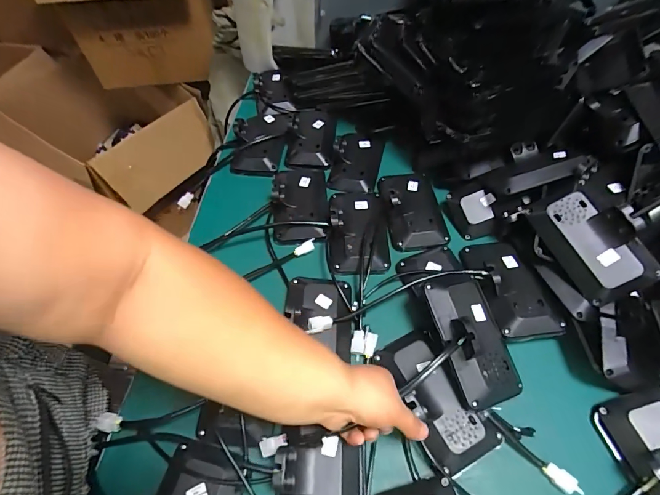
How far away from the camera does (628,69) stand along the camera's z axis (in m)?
0.57

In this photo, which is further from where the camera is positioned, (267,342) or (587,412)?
(587,412)

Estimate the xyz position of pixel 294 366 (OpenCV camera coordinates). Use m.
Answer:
(-0.030, 0.101, 0.303)

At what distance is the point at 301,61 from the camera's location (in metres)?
0.81

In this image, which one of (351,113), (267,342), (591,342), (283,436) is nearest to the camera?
(267,342)

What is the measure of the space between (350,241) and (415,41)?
1.092 feet

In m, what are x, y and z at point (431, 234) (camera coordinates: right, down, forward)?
(0.164, -0.021, 0.578)

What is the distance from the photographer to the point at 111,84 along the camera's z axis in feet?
4.70

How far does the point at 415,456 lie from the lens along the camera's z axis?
414 millimetres

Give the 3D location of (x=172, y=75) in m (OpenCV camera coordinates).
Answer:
(-0.597, -0.650, 1.355)

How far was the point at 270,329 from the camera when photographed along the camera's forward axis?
29.9cm

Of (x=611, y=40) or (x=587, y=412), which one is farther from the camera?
(x=611, y=40)

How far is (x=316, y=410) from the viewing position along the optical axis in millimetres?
320

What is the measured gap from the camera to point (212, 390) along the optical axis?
0.29 metres

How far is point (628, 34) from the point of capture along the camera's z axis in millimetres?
587

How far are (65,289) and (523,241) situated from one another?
0.54 metres

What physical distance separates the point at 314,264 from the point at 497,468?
0.37 metres

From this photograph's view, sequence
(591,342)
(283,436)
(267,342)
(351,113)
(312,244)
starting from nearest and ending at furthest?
(267,342) → (283,436) → (591,342) → (312,244) → (351,113)

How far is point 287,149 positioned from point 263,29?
336 mm

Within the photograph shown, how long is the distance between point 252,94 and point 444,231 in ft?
1.79

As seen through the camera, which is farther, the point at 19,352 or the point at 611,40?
the point at 611,40

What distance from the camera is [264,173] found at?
0.69 meters

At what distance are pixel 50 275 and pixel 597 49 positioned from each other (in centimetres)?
79.9
